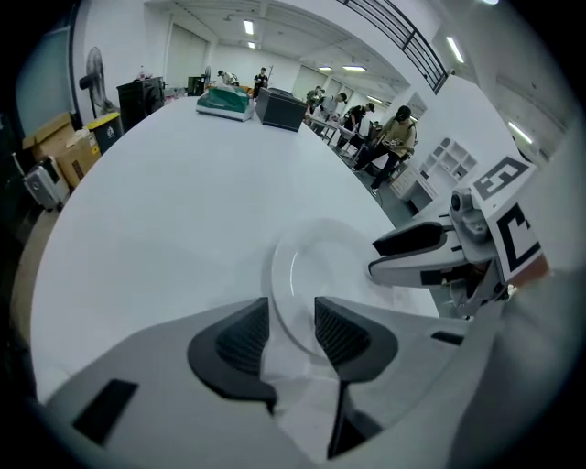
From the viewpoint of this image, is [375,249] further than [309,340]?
Yes

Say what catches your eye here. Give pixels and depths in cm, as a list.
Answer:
- black box (278, 111): 33.7 cm

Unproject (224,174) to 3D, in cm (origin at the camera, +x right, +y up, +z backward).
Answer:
(-9.9, 8.6, -18.5)

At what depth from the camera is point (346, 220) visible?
22.2cm

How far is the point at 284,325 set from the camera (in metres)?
0.106

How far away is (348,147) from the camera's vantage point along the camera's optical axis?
10.075 ft

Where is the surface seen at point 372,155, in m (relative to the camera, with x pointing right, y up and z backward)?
(1.618, 1.551, -2.336)

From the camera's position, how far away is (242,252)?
0.132 m

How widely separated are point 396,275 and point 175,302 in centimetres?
20.9

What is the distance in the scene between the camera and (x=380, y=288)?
0.156 m

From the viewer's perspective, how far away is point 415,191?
2600 mm

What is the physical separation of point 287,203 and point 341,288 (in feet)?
0.426

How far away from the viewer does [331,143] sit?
3.152 m

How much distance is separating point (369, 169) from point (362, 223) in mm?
3311

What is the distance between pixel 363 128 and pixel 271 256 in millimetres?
3425

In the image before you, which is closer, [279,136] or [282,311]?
[282,311]

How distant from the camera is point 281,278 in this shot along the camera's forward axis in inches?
5.04

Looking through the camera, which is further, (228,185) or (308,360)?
(228,185)
